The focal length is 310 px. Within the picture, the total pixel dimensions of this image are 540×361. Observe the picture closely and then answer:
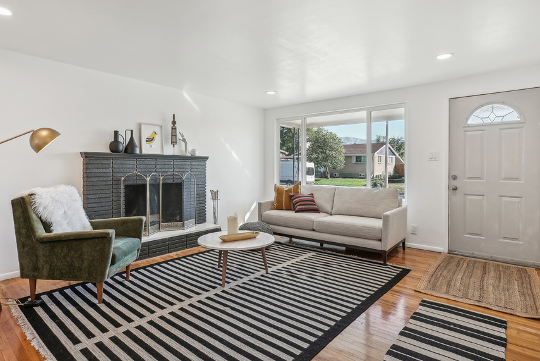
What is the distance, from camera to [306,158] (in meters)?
5.80

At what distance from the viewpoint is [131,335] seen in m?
2.10

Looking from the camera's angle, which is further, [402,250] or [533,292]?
[402,250]

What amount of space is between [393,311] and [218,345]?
1.42m

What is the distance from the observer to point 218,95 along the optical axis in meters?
4.98

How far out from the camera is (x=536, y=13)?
2391mm

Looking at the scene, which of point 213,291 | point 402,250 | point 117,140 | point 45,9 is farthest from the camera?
point 402,250

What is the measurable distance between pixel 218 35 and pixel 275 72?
3.95 feet

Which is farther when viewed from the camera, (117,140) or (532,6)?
(117,140)

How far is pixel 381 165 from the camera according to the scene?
16.1 ft

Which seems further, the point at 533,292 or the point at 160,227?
the point at 160,227

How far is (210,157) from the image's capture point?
5.10m

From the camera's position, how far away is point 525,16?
2.43 metres

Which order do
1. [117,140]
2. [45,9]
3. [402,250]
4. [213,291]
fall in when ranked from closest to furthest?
1. [45,9]
2. [213,291]
3. [117,140]
4. [402,250]

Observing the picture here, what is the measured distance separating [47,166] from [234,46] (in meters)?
2.39

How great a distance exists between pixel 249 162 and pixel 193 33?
11.1ft

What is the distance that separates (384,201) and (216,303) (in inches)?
110

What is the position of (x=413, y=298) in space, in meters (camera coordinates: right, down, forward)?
(1.25, 1.03, 2.84)

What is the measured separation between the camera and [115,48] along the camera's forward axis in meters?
3.00

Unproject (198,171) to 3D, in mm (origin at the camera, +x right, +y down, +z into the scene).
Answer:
(-1112, -152, 4791)

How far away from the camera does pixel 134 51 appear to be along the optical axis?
307 cm

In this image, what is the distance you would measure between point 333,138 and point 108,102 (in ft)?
11.6

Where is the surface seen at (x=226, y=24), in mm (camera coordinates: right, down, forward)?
(-361, -1284, 2511)
